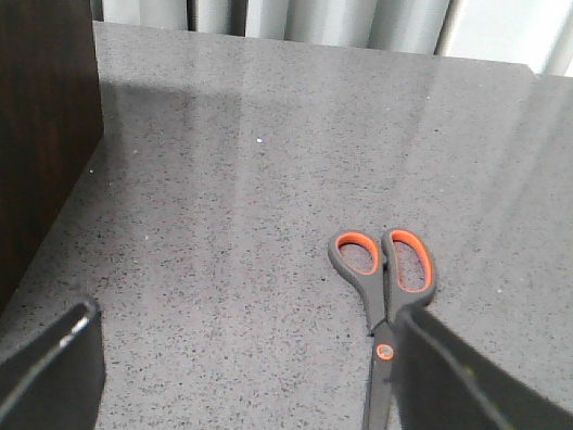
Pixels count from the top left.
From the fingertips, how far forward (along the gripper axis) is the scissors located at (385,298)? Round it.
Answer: approx. 0.22 m
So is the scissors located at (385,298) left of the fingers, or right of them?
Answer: right
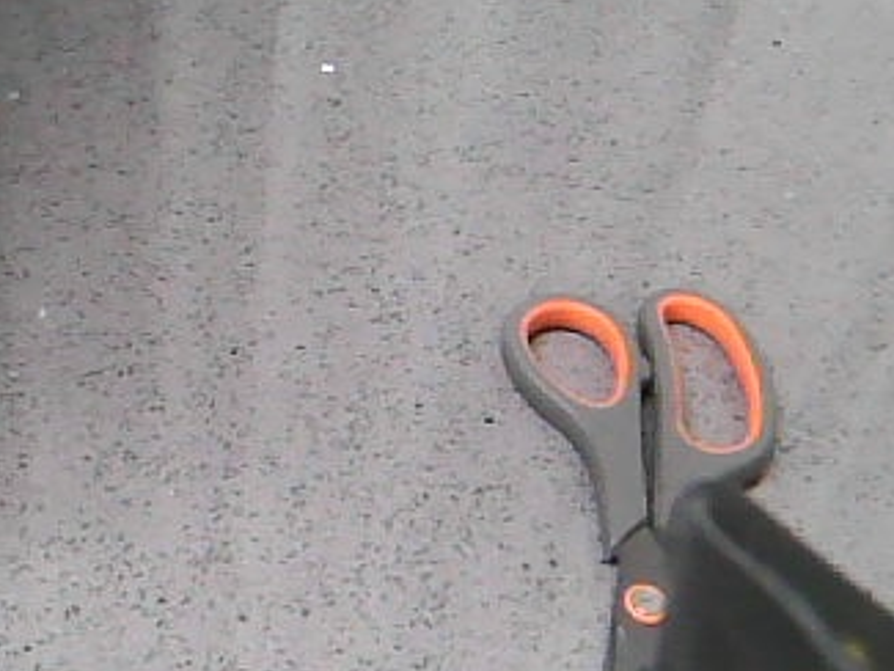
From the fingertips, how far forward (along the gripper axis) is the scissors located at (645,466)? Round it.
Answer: approx. 0.22 m
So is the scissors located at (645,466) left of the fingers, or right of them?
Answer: right
